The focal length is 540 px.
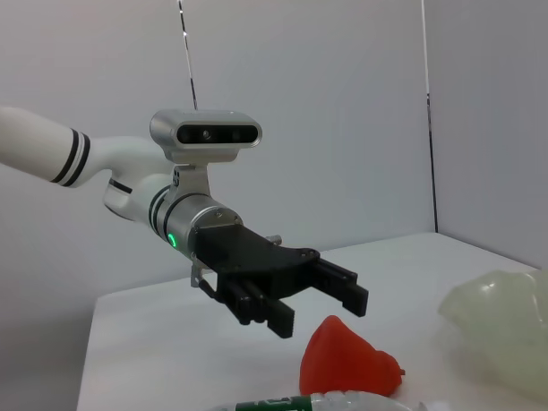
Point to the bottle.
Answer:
(313, 408)

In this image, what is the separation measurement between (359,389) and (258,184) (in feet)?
1.655

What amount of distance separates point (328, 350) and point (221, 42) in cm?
55.2

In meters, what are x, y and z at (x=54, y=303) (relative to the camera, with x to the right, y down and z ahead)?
(-0.342, 0.154, 0.852)

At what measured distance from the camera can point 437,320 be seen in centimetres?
62.0

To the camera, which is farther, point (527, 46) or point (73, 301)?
point (73, 301)

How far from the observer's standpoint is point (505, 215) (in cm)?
79.5

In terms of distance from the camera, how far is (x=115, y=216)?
84.8 cm

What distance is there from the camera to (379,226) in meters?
0.973

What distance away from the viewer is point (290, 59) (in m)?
0.879

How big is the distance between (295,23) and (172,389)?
591 millimetres

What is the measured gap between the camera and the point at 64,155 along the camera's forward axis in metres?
0.507

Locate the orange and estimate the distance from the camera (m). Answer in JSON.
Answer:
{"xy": [346, 360], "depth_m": 0.461}

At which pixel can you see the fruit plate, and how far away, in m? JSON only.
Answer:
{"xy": [511, 323], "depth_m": 0.539}

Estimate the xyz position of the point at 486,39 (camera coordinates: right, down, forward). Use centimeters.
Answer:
(29.8, -23.2, 76.7)

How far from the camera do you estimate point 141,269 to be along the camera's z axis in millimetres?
873

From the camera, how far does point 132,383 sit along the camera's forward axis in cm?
55.7

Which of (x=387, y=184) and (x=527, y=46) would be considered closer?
(x=527, y=46)

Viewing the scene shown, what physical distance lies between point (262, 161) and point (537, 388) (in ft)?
1.832
